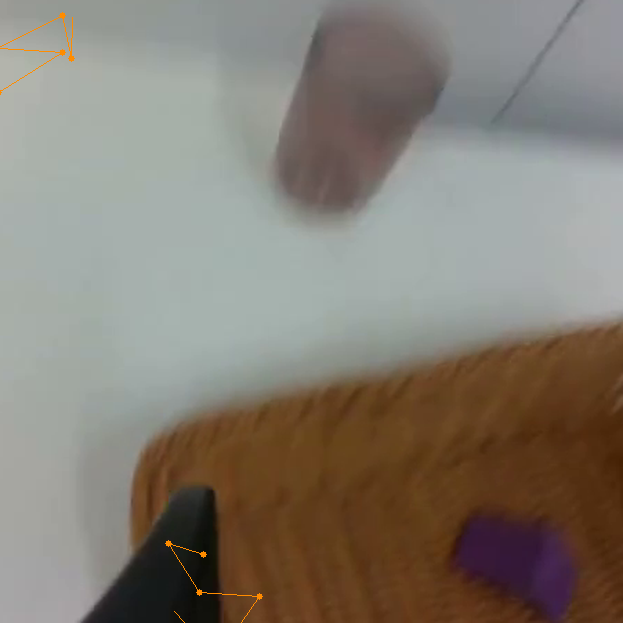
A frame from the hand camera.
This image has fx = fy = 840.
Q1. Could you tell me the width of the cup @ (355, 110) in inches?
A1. 2.7 inches

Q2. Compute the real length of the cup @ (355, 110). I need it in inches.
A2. 4.7 inches

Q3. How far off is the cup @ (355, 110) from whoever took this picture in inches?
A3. 17.1 inches

